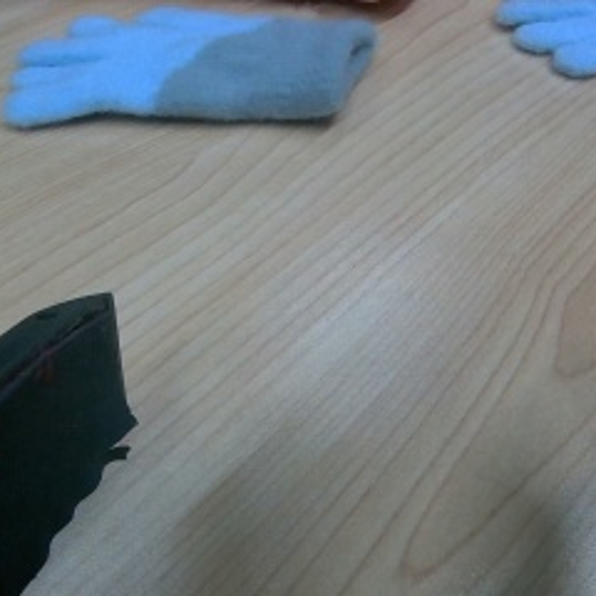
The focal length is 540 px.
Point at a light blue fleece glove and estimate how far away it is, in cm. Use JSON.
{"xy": [187, 63], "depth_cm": 19.6}
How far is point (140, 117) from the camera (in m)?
0.196
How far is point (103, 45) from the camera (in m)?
0.208
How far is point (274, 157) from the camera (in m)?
0.180
